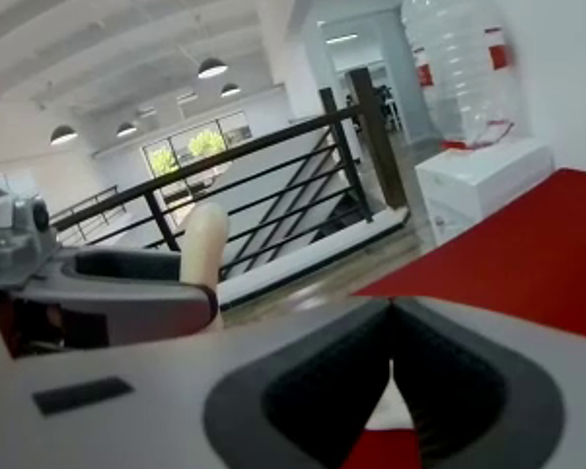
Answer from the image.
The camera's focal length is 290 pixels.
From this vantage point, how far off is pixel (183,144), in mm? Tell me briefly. The camera is separated from pixel (183,144) by 5576mm.
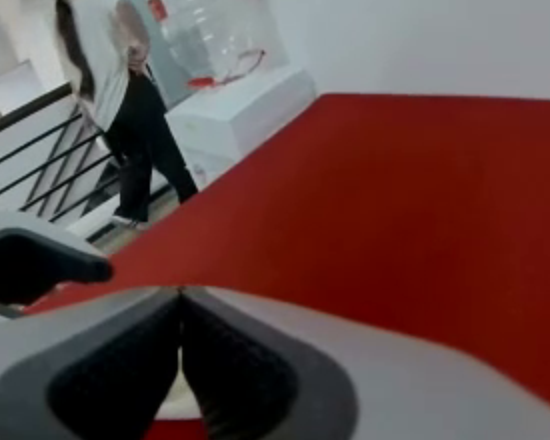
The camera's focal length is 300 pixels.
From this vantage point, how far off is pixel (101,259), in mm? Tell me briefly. The camera is separated from pixel (101,259) by 196mm.
